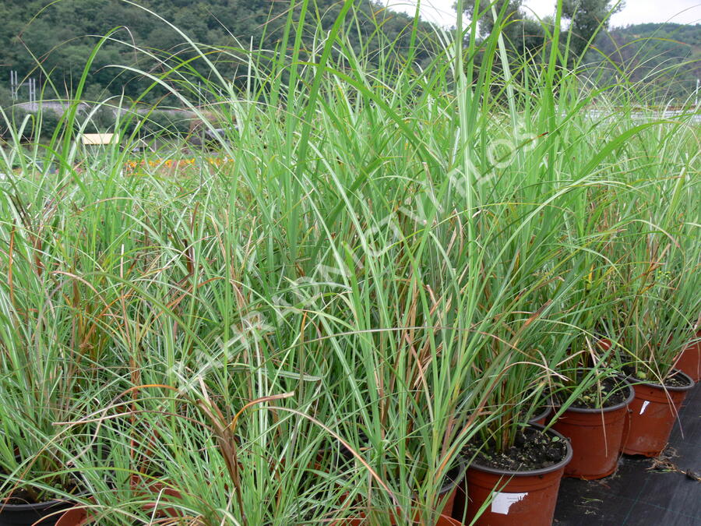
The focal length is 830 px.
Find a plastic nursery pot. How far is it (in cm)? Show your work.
Position in the image: (594, 438)
Opposite edges: (577, 478), (628, 385)
Size in the image = sqrt((628 - 577)**2 + (478 - 385)**2) = 106 px
Physical size ~ 20.2 cm
Distance = focal length * physical size / size in the image = 830 * 20.2 / 106 = 158.2 cm
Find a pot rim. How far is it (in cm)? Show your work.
Position in the image: (532, 471)
Opposite edges: (468, 467), (572, 450)
Size in the image = sqrt((572 - 468)**2 + (467 - 450)**2) = 105 px
Physical size ~ 16.5 cm
Distance = focal length * physical size / size in the image = 830 * 16.5 / 105 = 130.4 cm
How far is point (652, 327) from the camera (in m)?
1.754
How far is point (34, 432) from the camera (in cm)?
124.0
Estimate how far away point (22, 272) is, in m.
1.328
